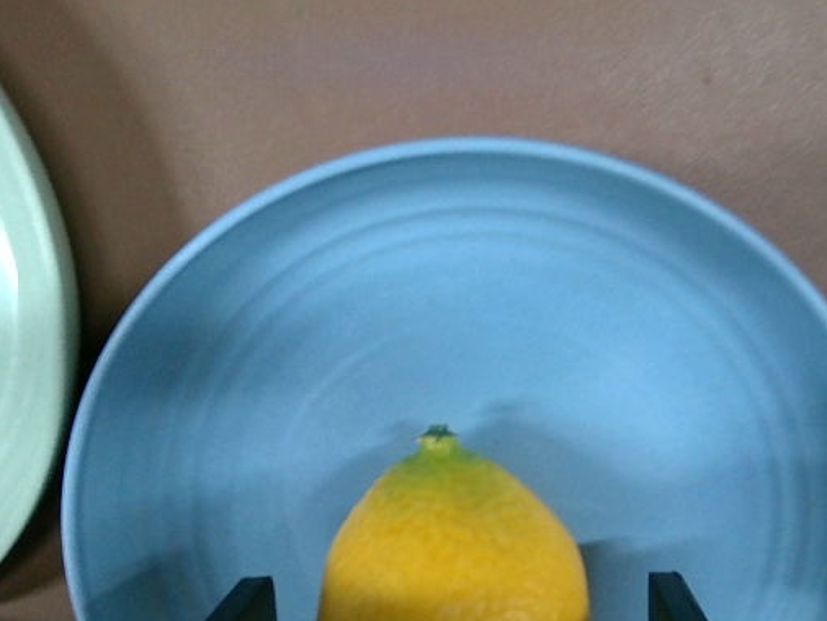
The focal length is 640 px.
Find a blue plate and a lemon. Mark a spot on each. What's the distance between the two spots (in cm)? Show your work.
Blue plate: pixel (543, 299), depth ≈ 15.0 cm
Lemon: pixel (453, 620), depth ≈ 11.6 cm
Offset in the image plane ≈ 6.4 cm
Depth offset = 15.0 − 11.6 = 3.4 cm
Distance = √(offset in the image plane² + depth offset²) = √(6.4² + 3.4²) = 7.2 cm
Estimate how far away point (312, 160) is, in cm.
15.7
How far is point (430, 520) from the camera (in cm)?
12.6
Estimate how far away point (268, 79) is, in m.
0.153
